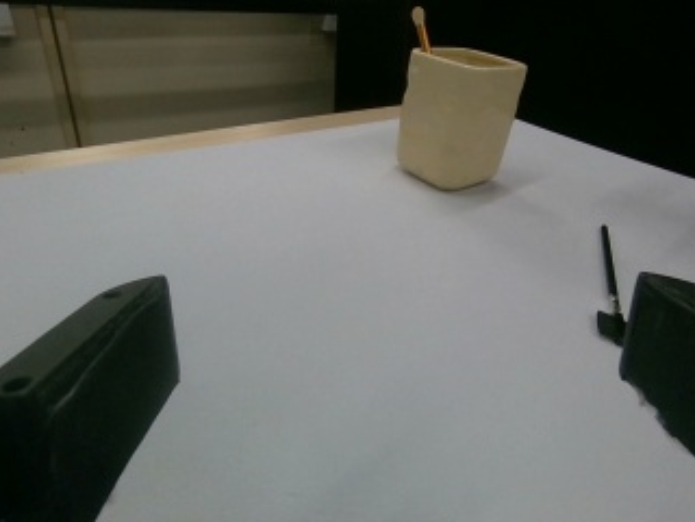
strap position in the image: not in the image
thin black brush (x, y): <609, 262>
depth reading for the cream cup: 39.1 centimeters
